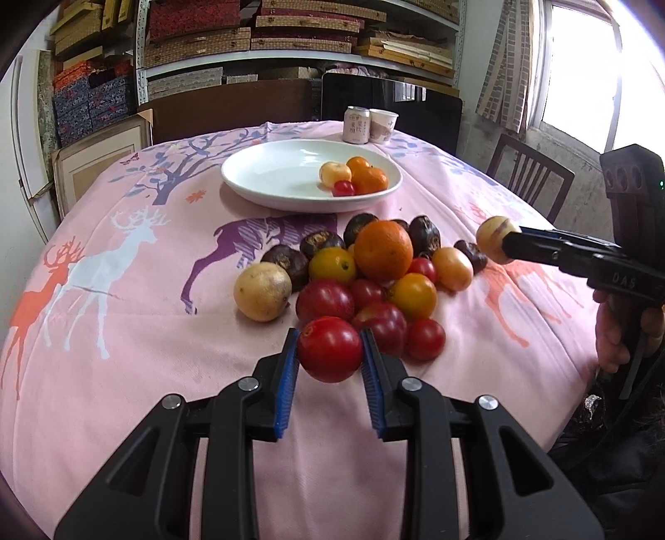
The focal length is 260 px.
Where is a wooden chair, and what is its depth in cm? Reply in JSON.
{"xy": [528, 175], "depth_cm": 70.7}
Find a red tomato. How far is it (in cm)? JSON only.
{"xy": [329, 351], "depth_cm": 9.9}
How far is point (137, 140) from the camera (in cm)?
83.3
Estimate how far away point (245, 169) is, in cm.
35.2
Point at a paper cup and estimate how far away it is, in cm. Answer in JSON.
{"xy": [383, 126], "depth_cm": 53.8}
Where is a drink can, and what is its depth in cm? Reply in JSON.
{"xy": [356, 125], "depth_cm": 52.6}
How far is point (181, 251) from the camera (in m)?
0.23
